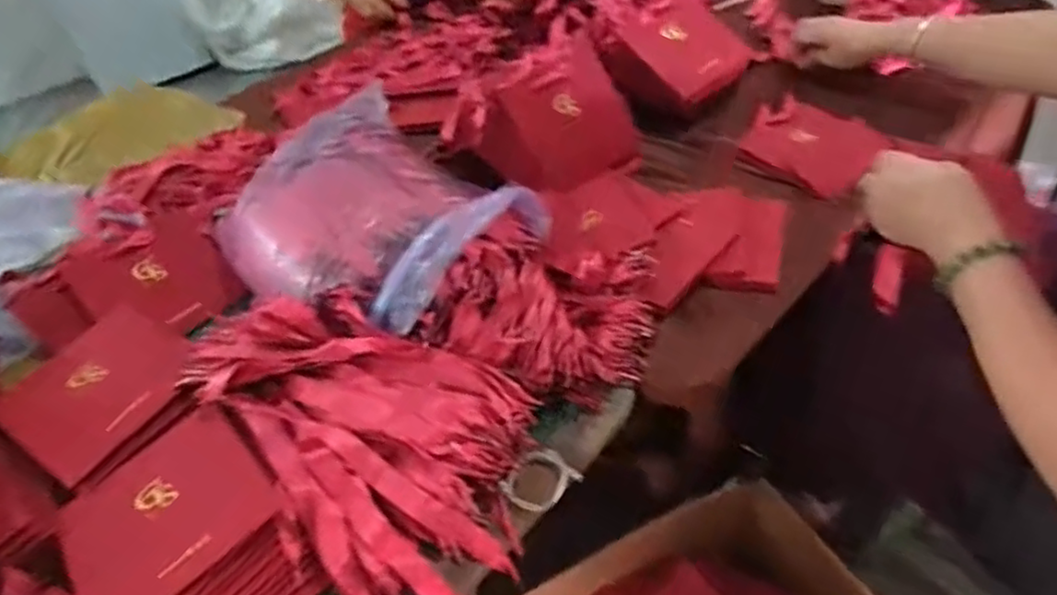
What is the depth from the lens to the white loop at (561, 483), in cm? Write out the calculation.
Edges: (562, 457), (515, 507)
Actual size parallel to the image plane ≈ 5.5 cm
Size in pixels = √((562 - 515)² + (507 - 457)²) = 69 px
Focal length ≈ 670 px
Distance from the camera = focal length × actual size / size in pixels = 670 × 5.5 / 69 = 53.4 cm
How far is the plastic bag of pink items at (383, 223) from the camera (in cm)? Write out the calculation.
Edges: (343, 101), (543, 241)
Actual size parallel to the image plane ≈ 24.4 cm
Size in pixels = √((543 - 343)² + (241 - 101)²) = 244 px
Distance from the camera = focal length × actual size / size in pixels = 670 × 24.4 / 244 = 67.0 cm
